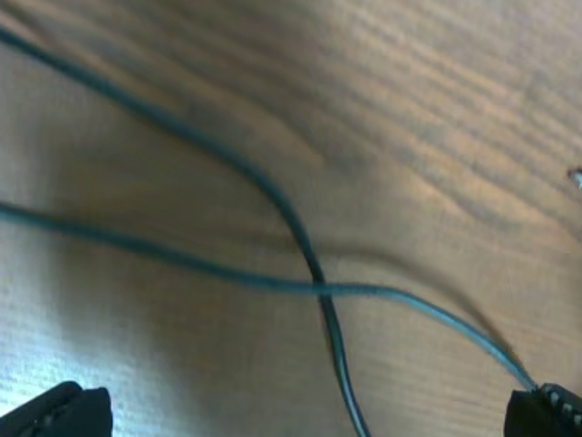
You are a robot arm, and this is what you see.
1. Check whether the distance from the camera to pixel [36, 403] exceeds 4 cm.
Yes
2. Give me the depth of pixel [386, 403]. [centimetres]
21.5 cm
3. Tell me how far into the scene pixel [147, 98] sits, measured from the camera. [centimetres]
19.4 cm
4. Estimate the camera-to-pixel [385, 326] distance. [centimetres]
21.7 cm
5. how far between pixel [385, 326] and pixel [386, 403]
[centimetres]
3.4 cm
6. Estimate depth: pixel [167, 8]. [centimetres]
19.9 cm
